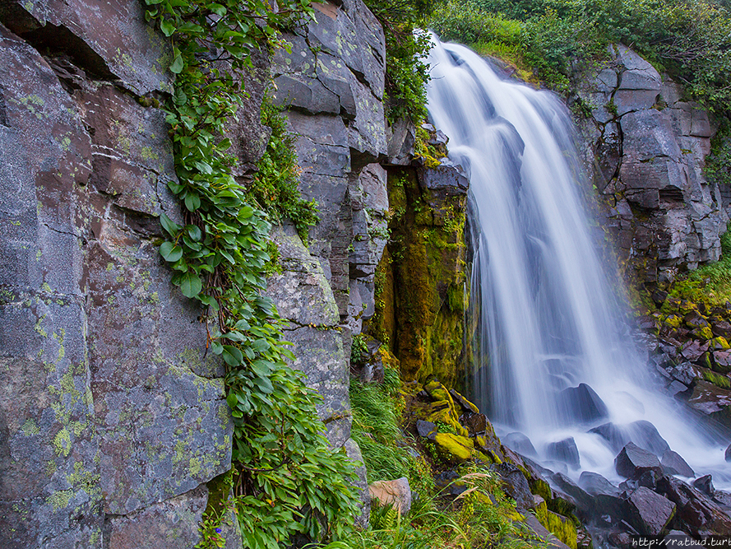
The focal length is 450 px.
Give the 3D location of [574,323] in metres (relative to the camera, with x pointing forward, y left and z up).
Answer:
(10.82, -5.02, -1.17)

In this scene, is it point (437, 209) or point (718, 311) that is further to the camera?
point (718, 311)

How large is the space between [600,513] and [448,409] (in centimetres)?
247

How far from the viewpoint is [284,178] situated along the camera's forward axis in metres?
3.85

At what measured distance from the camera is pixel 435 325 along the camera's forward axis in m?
7.97

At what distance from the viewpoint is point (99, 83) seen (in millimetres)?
2095

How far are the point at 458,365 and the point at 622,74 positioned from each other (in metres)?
10.5

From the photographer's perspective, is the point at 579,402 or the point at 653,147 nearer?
the point at 579,402

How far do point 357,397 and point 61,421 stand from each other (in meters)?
4.38

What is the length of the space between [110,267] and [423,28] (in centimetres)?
694

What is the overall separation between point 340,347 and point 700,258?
1399 centimetres

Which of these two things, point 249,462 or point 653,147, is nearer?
point 249,462

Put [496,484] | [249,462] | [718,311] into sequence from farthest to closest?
[718,311], [496,484], [249,462]

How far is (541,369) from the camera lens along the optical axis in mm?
9336

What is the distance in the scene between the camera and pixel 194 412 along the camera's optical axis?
7.28 feet

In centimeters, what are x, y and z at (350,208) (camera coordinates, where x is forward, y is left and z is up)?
(500, 17, 73)

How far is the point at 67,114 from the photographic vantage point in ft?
6.06

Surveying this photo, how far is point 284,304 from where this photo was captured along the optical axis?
3341mm

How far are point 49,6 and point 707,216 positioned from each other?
16263 mm

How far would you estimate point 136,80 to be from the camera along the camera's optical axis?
2.21 m

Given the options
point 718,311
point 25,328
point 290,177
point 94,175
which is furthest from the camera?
point 718,311

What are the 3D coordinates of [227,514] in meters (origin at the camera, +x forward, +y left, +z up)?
(2.22, 0.69, -1.19)

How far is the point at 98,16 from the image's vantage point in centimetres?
202
